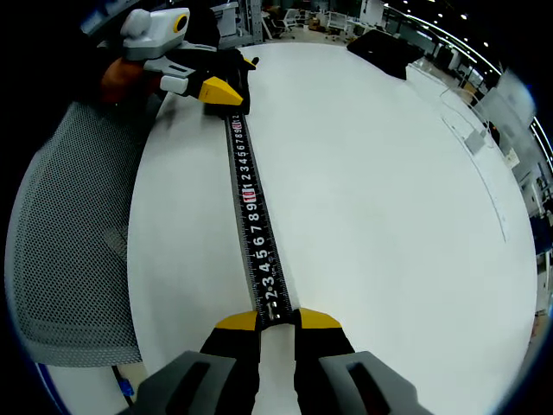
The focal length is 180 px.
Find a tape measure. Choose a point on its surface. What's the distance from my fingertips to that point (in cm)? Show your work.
Where the fingertips would meet: pixel (283, 303), depth: about 12.5 cm
Tape measure: pixel (260, 254), depth: about 12.3 cm
Ahead = object depth - fingertip depth = 12.3 - 12.5 = -0.2 cm
Right of the fingertips: about -1.6 cm
Down from the fingertips: about -3.8 cm
Total distance = sqrt(ahead^2 + right^2 + down^2) = sqrt((-0.2)^2 + (-1.6)^2 + (-3.8)^2) = 4.1 cm
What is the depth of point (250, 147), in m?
0.168
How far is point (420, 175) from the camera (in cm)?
16.9
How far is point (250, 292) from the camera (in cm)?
12.8
